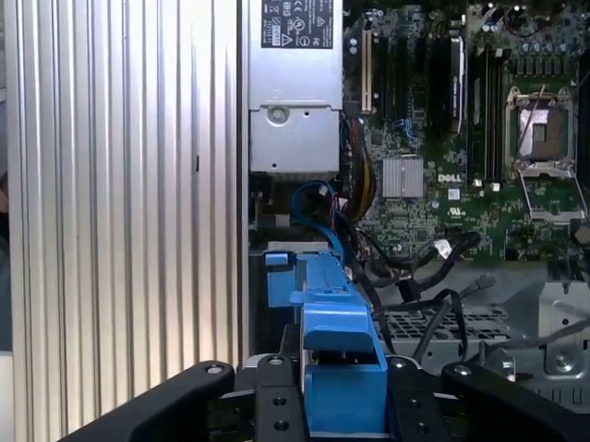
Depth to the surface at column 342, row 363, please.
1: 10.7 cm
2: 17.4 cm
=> 1: 10.7 cm
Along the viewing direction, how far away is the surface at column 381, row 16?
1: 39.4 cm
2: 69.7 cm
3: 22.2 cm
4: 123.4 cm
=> 1: 39.4 cm
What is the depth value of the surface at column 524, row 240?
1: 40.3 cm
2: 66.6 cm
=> 1: 40.3 cm
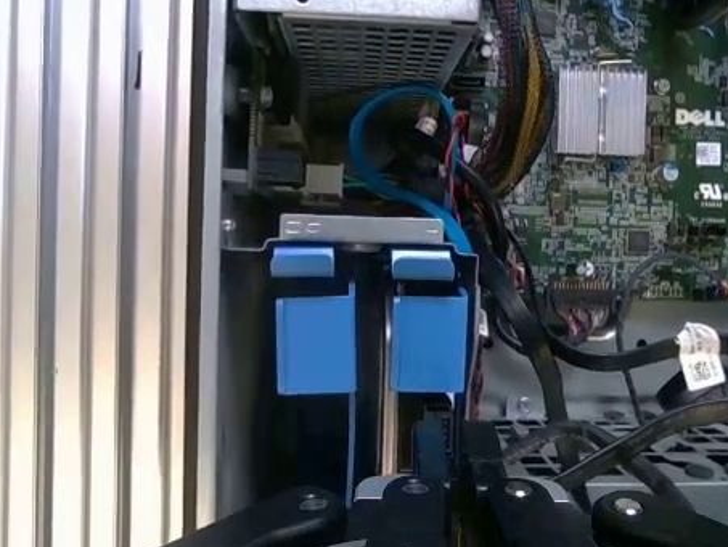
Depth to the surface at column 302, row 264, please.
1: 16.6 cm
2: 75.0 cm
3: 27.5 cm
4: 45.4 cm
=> 1: 16.6 cm
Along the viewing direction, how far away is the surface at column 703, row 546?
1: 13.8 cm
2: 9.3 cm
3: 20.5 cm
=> 2: 9.3 cm
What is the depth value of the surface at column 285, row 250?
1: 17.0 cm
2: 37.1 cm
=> 1: 17.0 cm
